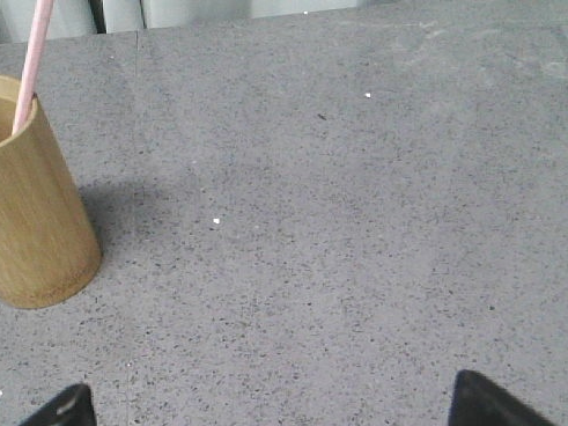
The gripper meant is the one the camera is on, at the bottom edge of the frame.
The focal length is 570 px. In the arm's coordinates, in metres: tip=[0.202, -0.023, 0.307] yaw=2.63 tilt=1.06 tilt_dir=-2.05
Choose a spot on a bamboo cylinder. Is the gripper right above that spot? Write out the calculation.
Bamboo cylinder: at (1, 191)
Where the gripper would land: below the picture
Offset right in the picture: about -0.153 m
Offset up in the picture: about 0.178 m
Picture right, in the arm's axes = (cos(yaw), sin(yaw)) = (cos(2.63), sin(2.63)) = (-0.872, 0.490)
Picture up, in the arm's axes = (-sin(yaw), cos(yaw)) = (-0.490, -0.872)
Move = offset right * picture right + offset up * picture up = -0.153 * (-0.872, 0.490) + 0.178 * (-0.490, -0.872) = (0.046, -0.230) m
Goal = tip + move = (0.202, -0.023) + (0.046, -0.230) = (0.248, -0.253) m
Length of the move = sqrt(0.046^2 + (-0.230)^2) = 0.235 m
Lined up (within 0.02 m)? 0.235 >= 0.02, so no
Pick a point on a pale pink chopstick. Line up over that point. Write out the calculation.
Pale pink chopstick: at (31, 64)
Where the gripper would land: below the picture
Offset right in the picture: about -0.131 m
Offset up in the picture: about 0.229 m
Picture right, in the arm's axes = (cos(yaw), sin(yaw)) = (cos(2.63), sin(2.63)) = (-0.872, 0.490)
Picture up, in the arm's axes = (-sin(yaw), cos(yaw)) = (-0.490, -0.872)
Move = offset right * picture right + offset up * picture up = -0.131 * (-0.872, 0.490) + 0.229 * (-0.490, -0.872) = (0.002, -0.264) m
Goal = tip + move = (0.202, -0.023) + (0.002, -0.264) = (0.204, -0.287) m
Length of the move = sqrt(0.002^2 + (-0.264)^2) = 0.264 m
Already lined up (within 0.02 m)? 0.264 >= 0.02, so no
